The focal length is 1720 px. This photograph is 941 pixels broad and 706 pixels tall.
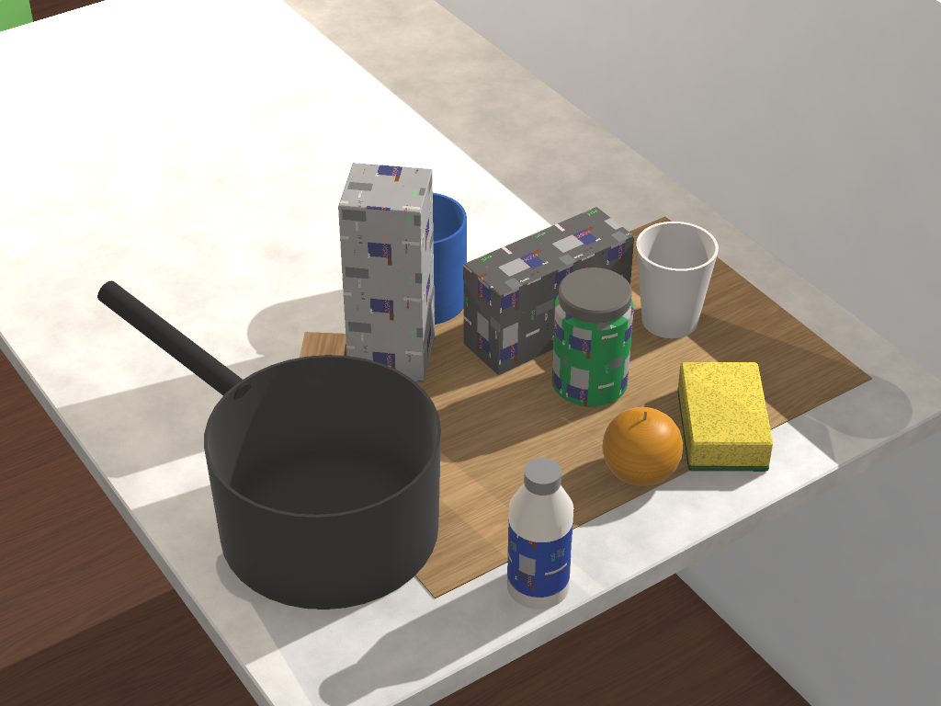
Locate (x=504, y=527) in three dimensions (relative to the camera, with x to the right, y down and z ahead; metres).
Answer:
(0.030, 0.155, 1.531)

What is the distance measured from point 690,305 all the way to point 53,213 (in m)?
0.71

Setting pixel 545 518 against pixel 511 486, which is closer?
pixel 545 518

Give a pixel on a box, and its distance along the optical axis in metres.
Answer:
(389,266), 1.590 metres

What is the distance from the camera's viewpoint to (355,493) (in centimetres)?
155.8

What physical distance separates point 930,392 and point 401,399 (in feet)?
1.73

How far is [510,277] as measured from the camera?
1.64 m

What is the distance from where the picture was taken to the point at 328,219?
6.183 feet

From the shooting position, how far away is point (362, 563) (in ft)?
4.68

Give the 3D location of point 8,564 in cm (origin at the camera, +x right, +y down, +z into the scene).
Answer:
(-68.6, 31.5, 256.1)

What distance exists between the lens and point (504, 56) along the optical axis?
2.15 meters

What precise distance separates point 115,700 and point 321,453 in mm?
934

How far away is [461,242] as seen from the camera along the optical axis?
1706 mm

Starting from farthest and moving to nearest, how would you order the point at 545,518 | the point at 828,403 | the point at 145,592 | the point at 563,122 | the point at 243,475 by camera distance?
the point at 145,592
the point at 563,122
the point at 828,403
the point at 243,475
the point at 545,518

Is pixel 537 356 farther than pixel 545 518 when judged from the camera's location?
Yes

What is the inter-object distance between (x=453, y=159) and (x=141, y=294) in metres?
0.41

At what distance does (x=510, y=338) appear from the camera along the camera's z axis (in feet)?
5.46

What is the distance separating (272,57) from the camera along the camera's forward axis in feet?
7.03
